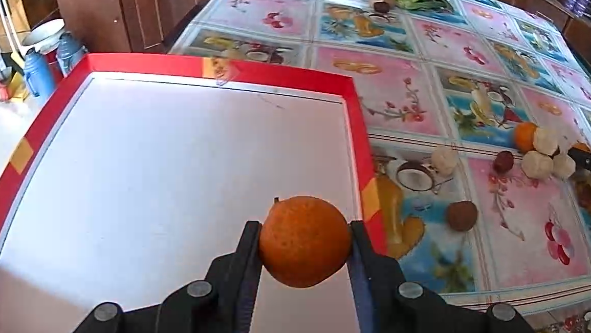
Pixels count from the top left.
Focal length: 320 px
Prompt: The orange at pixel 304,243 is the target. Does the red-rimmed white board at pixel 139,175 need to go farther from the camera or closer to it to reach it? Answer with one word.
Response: closer

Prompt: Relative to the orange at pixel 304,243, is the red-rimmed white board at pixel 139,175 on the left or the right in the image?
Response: left

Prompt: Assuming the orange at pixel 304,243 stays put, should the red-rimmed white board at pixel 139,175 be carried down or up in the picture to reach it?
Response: down

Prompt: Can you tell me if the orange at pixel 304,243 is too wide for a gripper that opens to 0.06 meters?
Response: no

